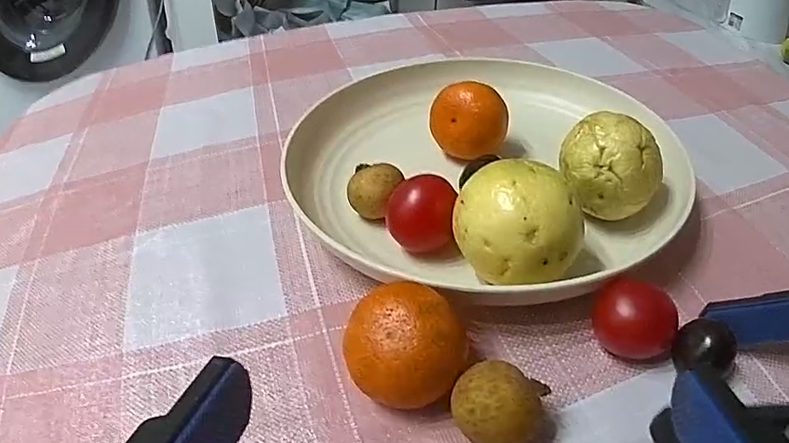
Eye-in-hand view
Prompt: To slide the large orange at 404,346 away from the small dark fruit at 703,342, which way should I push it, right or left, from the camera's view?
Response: Left

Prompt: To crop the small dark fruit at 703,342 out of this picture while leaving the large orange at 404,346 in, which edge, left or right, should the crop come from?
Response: Right

